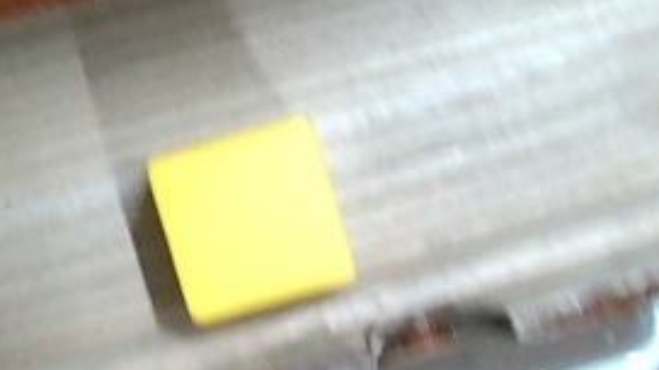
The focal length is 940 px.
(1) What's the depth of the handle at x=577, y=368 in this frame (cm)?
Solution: That's 29.8 centimetres.
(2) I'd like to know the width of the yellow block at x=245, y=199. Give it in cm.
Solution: Probably around 5.0 centimetres.
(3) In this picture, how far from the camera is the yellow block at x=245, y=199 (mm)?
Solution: Looks like 267 millimetres.
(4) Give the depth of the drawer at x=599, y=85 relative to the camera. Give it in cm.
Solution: Maybe 32.1 centimetres.
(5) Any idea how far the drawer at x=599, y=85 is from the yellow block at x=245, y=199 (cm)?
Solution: 13.7 centimetres or so.
